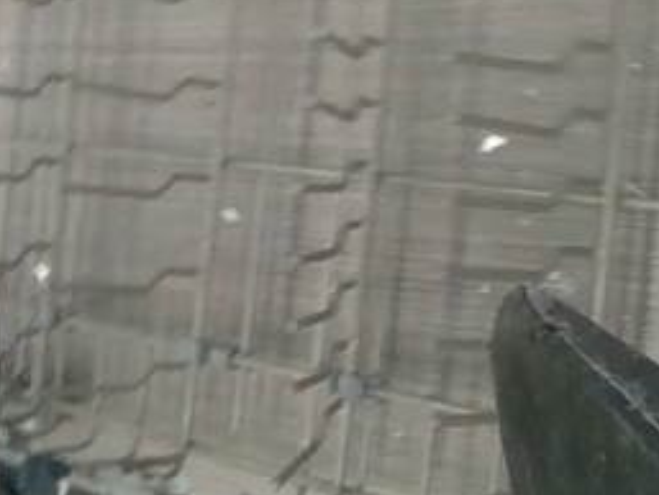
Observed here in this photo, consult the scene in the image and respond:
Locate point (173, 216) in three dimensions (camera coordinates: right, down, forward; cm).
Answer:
(-8.2, -1.7, 57.5)

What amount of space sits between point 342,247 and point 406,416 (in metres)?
0.08

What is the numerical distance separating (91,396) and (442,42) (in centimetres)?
27.2

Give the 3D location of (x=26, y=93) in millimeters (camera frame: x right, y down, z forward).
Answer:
(-176, -90, 631)

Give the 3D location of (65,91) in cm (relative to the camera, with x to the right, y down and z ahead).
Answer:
(-15.0, -8.9, 61.5)

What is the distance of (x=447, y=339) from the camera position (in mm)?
495

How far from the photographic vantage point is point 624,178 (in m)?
0.45

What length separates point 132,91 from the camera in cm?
59.1

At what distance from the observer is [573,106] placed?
46.5cm

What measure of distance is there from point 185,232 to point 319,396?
112 millimetres

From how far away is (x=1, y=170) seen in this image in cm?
64.3

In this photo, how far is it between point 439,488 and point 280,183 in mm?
160

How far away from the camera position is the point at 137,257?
0.59 metres

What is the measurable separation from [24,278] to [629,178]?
34.9 centimetres

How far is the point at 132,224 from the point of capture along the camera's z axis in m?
0.59

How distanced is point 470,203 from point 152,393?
0.20 m

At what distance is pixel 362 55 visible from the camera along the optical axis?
51.7cm

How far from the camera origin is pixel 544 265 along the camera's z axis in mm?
473
